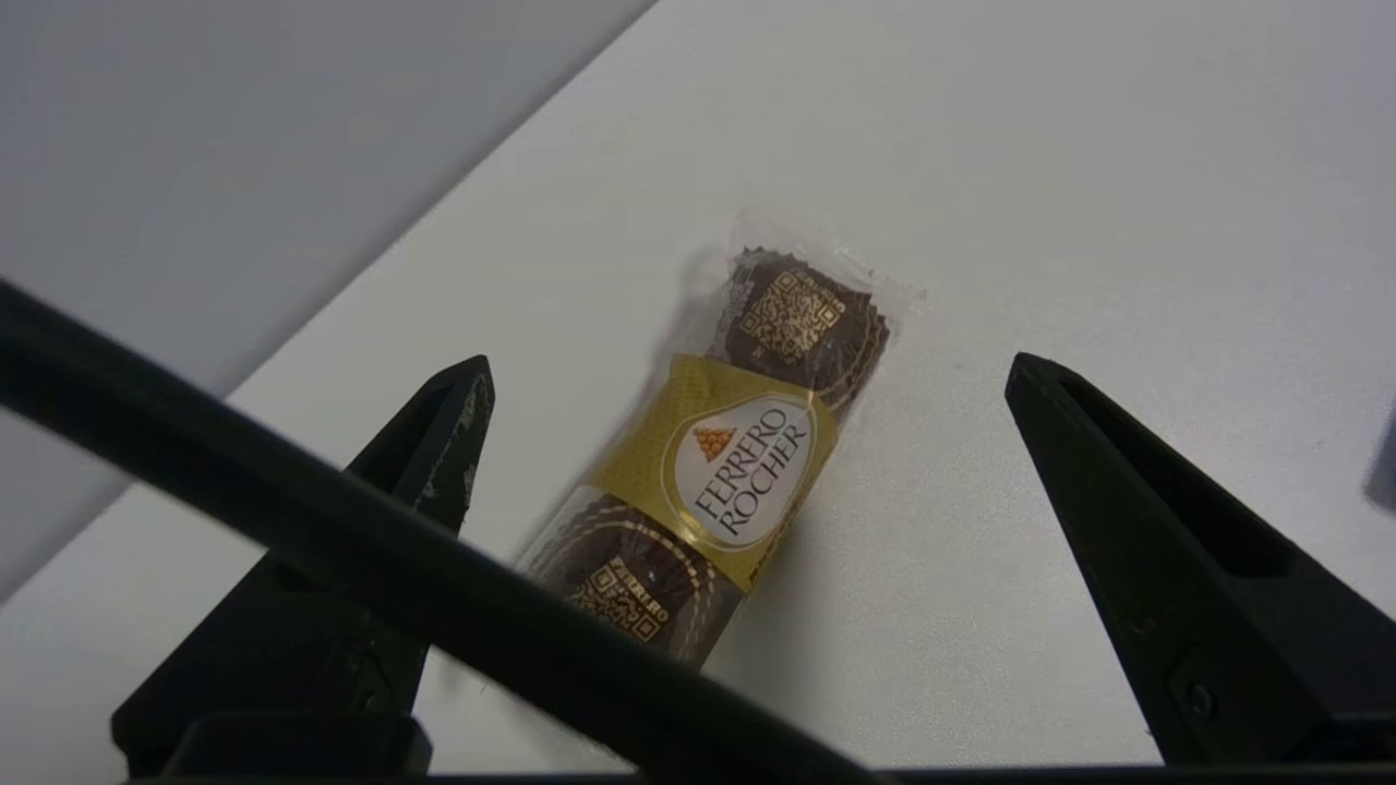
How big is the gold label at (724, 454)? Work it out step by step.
True size ≈ 4.0 cm
Endpoints: (672, 530), (776, 379)
Size in the image = √((776 − 672)² + (530 − 379)²) = 183 px
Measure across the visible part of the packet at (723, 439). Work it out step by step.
True size ≈ 4.1 cm
Endpoints: (654, 395), (807, 493)
Size in the image = √((807 − 654)² + (493 − 395)²) = 182 px
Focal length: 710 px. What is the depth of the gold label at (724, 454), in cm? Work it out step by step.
Distance = focal length × true size / size in the image = 710 × 4.0 / 183 = 15.5 cm
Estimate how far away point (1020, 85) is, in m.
0.230
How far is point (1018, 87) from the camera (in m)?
0.230
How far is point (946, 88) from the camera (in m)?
0.231
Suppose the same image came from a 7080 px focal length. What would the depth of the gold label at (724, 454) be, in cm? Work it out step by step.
Distance = focal length × true size / size in the image = 7080 × 4.0 / 183 = 154.8 cm
